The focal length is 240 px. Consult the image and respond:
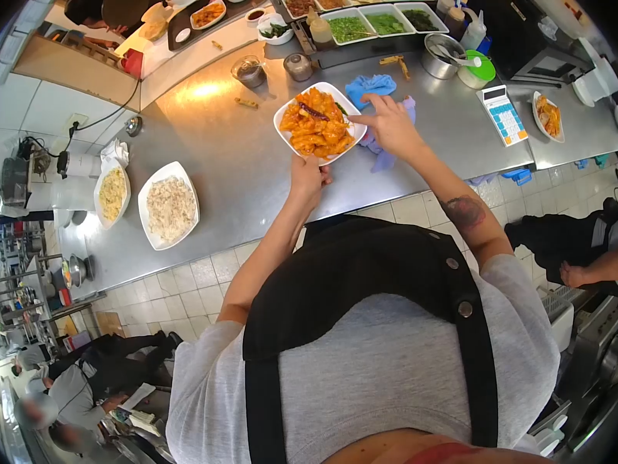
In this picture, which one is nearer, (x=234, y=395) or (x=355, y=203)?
(x=234, y=395)

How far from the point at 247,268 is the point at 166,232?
1.205ft

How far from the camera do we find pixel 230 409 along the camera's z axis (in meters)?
0.142

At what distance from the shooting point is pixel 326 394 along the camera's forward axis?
14.4 centimetres

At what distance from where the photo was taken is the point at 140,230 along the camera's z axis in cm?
71.6

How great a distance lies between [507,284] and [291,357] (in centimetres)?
26.3

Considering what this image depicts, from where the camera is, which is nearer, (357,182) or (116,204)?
(357,182)

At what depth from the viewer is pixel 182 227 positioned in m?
0.585

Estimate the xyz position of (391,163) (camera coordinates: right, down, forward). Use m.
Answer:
(0.197, -0.164, 0.528)

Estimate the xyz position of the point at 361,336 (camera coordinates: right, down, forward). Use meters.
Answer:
(0.043, 0.085, 0.179)

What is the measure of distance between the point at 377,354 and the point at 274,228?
262 mm

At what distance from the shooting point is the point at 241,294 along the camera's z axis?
0.345m

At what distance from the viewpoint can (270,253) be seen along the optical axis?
367mm

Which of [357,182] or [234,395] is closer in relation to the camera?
[234,395]

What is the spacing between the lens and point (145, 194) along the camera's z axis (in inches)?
23.27

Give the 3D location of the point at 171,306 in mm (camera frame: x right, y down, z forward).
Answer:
(-1219, 653, 1792)

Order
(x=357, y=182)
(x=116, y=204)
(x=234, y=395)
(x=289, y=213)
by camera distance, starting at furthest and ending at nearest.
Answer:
(x=116, y=204), (x=357, y=182), (x=289, y=213), (x=234, y=395)

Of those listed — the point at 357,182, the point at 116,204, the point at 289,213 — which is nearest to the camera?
the point at 289,213

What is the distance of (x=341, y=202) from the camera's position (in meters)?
0.564

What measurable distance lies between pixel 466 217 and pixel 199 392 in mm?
429

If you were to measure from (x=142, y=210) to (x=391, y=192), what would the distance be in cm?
70.4

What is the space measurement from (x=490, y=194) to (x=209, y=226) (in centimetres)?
162.1

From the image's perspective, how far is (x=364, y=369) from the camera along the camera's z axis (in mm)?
157
